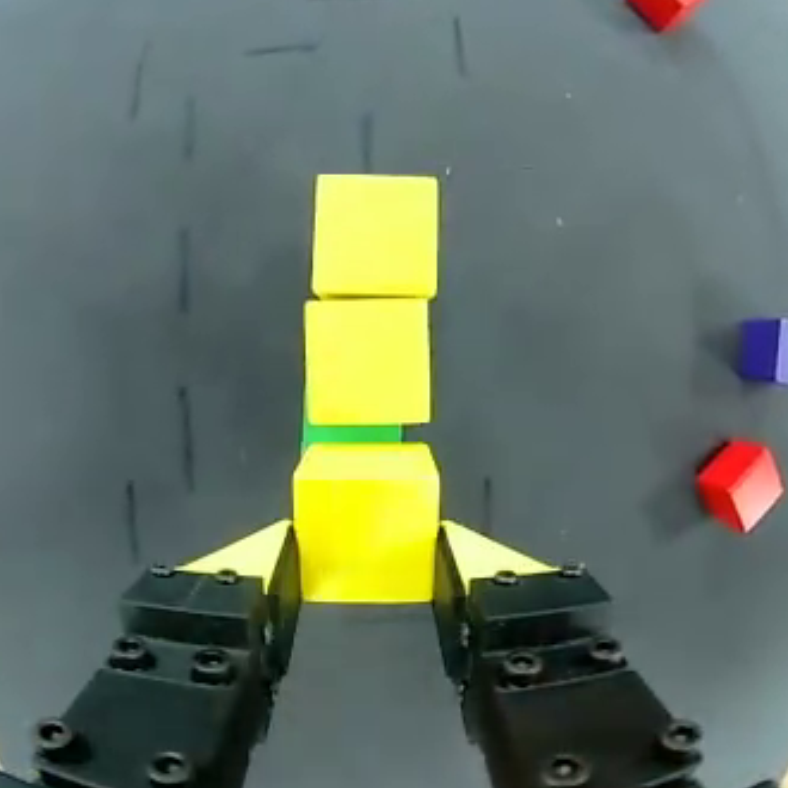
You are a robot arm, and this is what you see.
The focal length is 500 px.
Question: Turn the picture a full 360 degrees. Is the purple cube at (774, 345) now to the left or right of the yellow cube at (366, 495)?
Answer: Right

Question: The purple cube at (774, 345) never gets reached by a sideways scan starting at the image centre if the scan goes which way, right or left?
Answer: Left

